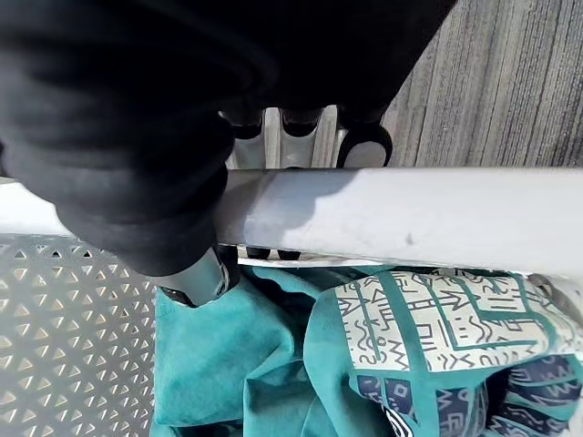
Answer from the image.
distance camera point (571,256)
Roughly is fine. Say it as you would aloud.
Six centimetres
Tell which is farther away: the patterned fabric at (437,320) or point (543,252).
The patterned fabric at (437,320)
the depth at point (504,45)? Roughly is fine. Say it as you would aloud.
Forty-four centimetres
